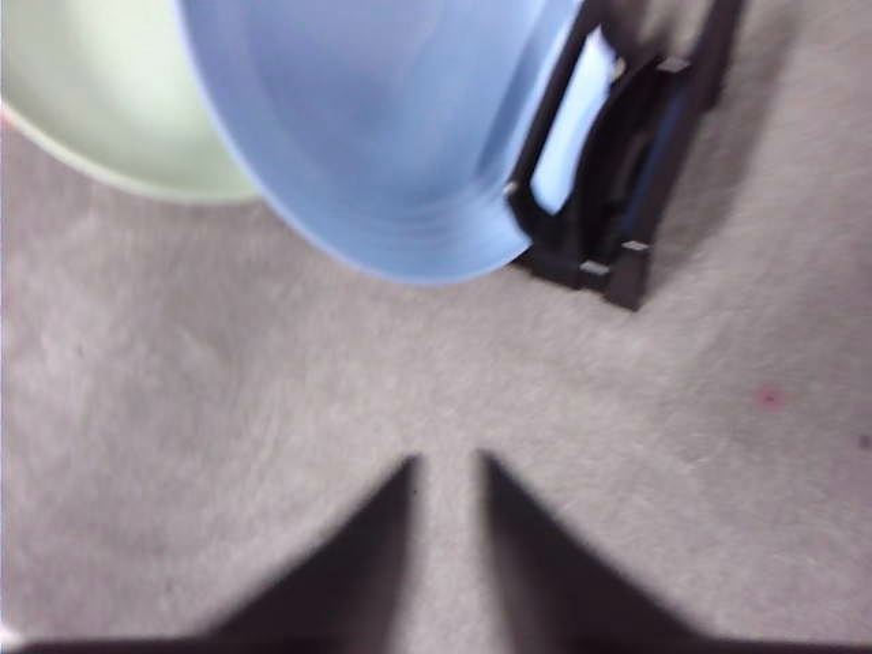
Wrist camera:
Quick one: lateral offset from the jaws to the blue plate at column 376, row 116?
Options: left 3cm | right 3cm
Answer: left 3cm
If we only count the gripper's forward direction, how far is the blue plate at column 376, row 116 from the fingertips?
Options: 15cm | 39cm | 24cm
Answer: 15cm
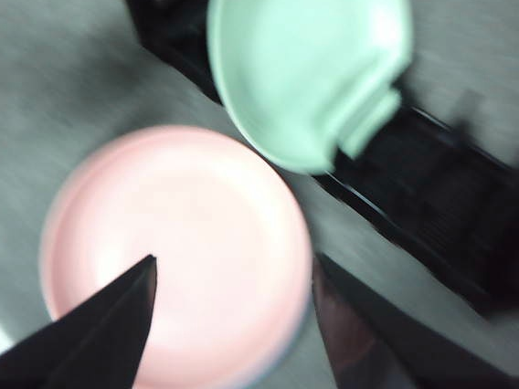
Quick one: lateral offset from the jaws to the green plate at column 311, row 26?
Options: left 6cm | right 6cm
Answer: right 6cm
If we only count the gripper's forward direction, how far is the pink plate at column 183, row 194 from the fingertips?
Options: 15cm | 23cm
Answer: 23cm
